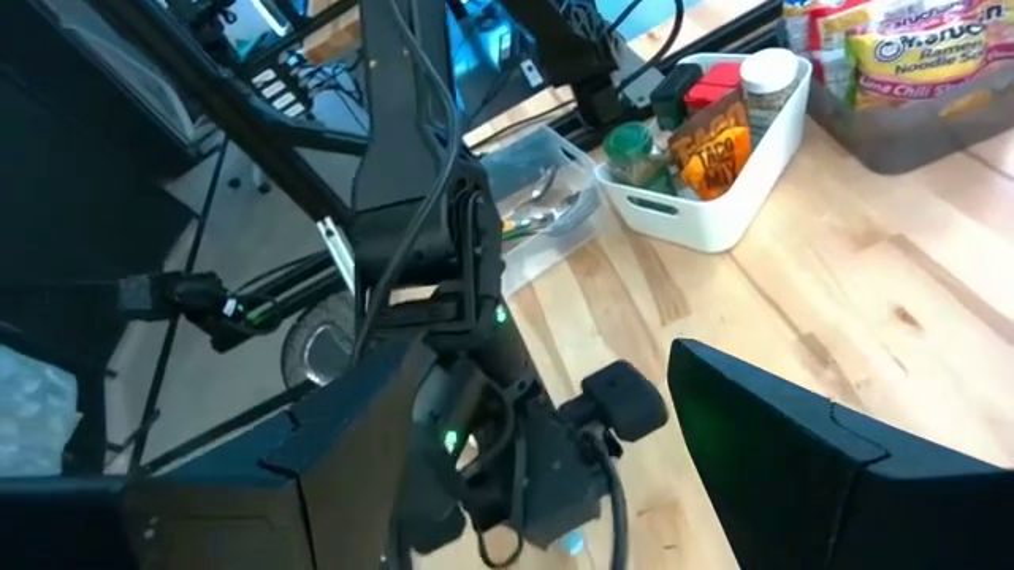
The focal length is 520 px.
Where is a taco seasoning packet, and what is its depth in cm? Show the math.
Location: (709, 141)
Edges: (679, 171), (748, 130)
Span in the image = sqrt((748 - 679)**2 + (171 - 130)**2) = 80 px
True span ~ 6.9 cm
Distance from the camera = focal length * true span / span in the image = 520 * 6.9 / 80 = 44.9 cm
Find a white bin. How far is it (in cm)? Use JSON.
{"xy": [705, 227], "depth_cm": 46.4}
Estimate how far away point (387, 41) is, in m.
0.28
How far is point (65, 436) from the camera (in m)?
2.02
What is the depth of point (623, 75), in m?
0.69
